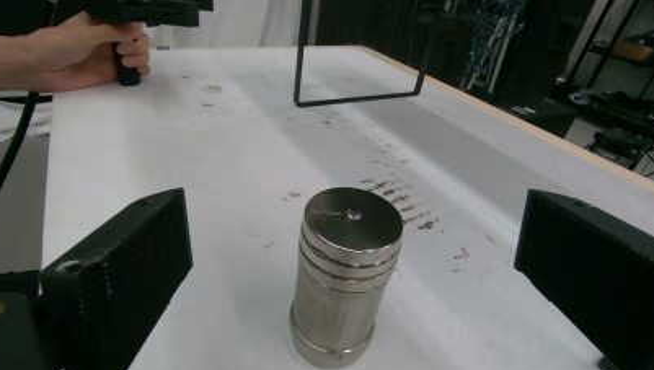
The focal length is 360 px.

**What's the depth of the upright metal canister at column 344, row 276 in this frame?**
13.3 cm

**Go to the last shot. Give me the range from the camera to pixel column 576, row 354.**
19.5 cm

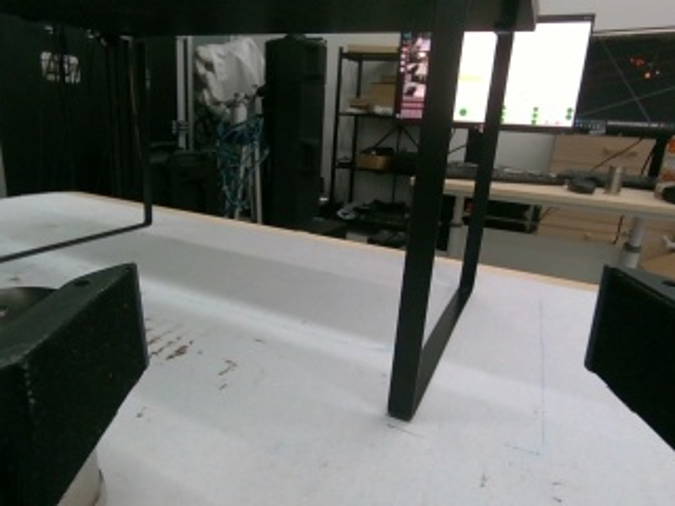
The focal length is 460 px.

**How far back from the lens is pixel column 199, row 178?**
213.4 cm

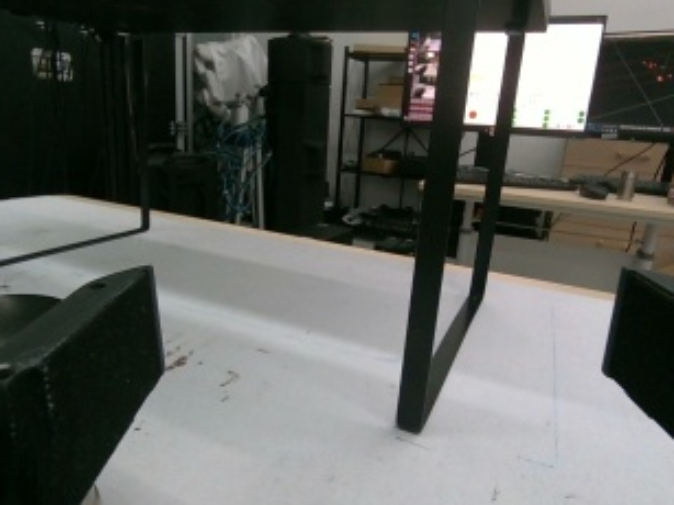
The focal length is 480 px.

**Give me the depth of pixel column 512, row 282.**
43.6 cm

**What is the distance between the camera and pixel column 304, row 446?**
20.2 cm

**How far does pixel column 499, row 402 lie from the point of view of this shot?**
24.3 cm

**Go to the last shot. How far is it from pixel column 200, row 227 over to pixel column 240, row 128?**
203.6 cm

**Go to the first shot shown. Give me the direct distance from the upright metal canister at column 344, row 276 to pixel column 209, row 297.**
9.8 cm

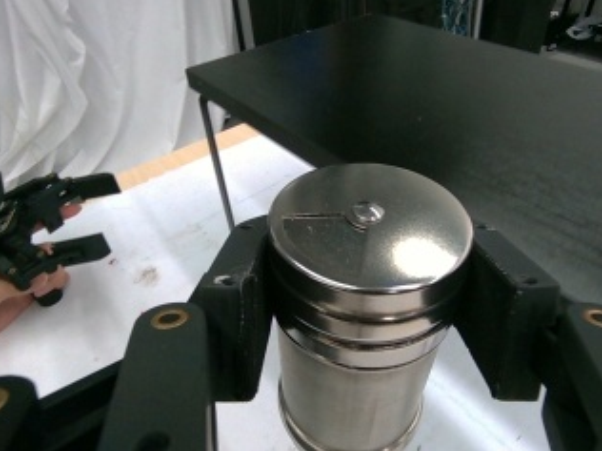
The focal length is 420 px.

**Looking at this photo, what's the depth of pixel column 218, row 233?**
50.1 cm

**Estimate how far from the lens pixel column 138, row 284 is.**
45.0 cm

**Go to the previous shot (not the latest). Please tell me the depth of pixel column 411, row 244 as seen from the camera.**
178.1 cm

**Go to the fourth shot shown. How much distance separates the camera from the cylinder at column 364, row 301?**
6.9 cm

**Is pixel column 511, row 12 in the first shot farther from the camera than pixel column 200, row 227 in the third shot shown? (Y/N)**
Y

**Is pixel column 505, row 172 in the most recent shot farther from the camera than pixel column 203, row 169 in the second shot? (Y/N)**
N

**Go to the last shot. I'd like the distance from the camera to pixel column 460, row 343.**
36.1 cm

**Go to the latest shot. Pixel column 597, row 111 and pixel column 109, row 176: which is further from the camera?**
Pixel column 109, row 176

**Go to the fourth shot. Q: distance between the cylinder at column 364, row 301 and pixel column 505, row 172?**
14.8 cm

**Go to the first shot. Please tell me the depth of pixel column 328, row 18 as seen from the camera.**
197.4 cm

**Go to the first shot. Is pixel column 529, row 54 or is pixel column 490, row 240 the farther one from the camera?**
Pixel column 529, row 54

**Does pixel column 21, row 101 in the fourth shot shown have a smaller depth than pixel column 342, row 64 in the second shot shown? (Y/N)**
Y

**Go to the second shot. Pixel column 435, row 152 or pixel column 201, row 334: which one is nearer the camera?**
Pixel column 435, row 152

